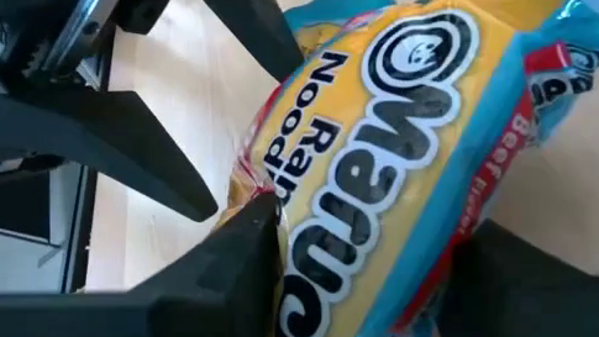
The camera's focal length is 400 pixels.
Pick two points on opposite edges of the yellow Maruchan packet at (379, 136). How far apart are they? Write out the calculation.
Real span ≈ 5.1 cm
Opposite edges: (295, 73), (484, 214)
Span in the image = √((484 - 295)² + (214 - 73)²) = 236 px
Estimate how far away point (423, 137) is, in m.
0.069
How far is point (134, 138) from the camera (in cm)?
13.7
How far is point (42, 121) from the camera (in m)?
0.131
